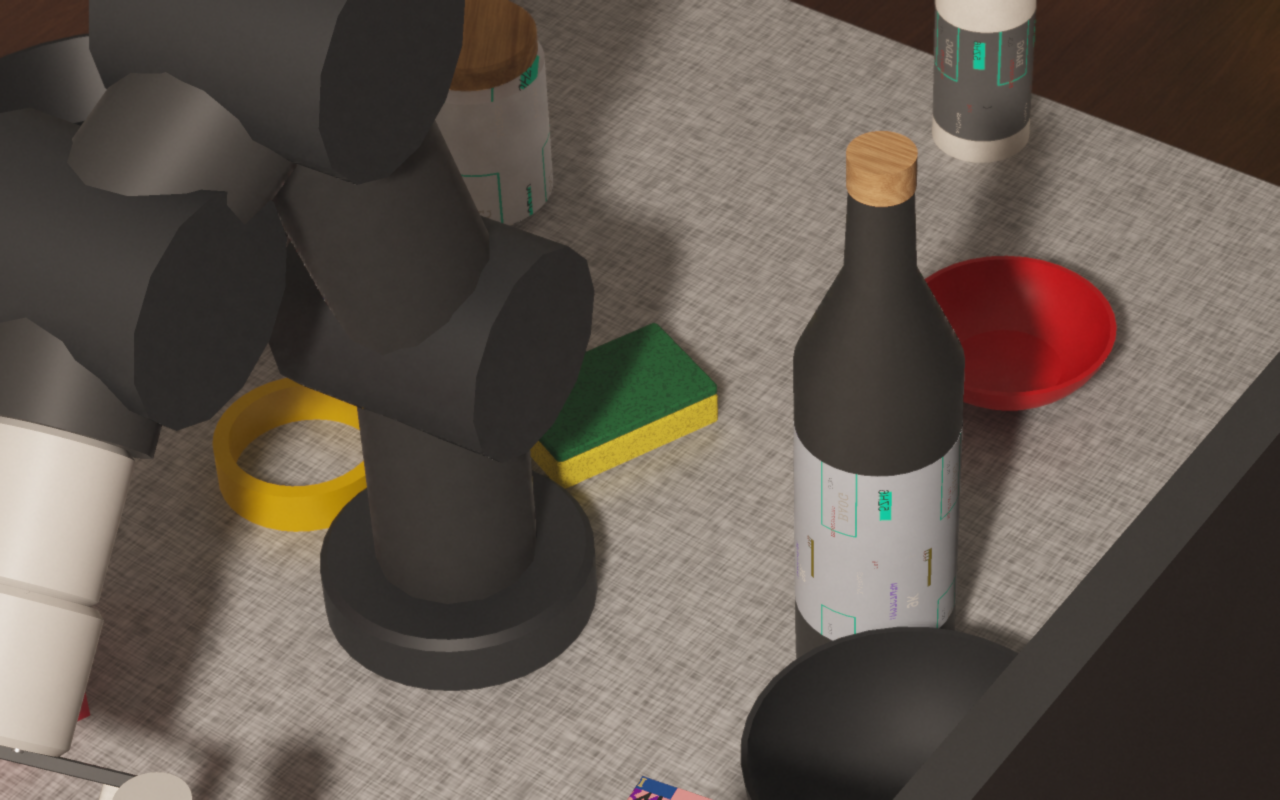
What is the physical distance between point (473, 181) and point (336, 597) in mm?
316

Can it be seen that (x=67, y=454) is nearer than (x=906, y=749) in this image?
Yes

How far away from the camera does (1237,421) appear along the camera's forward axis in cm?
114.1

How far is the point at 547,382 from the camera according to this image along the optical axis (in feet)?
4.924

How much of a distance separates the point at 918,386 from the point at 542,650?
25.2 cm

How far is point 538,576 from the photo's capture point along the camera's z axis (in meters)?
1.583

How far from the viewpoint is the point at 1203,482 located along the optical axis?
3.672 ft

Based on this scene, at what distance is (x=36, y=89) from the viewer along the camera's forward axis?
190.7 centimetres

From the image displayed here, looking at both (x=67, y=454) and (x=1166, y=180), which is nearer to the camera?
(x=67, y=454)

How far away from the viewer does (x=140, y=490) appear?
1689mm

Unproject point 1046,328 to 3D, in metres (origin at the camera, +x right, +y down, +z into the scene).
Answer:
(0.215, -0.038, 1.745)

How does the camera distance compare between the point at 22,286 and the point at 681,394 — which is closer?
the point at 22,286

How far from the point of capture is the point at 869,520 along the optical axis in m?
1.477

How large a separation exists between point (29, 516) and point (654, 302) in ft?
1.840

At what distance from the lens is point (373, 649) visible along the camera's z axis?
1.570m

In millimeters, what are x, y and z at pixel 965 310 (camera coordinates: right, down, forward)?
(173, -47, 1751)

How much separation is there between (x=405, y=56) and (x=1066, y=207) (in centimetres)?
63.1
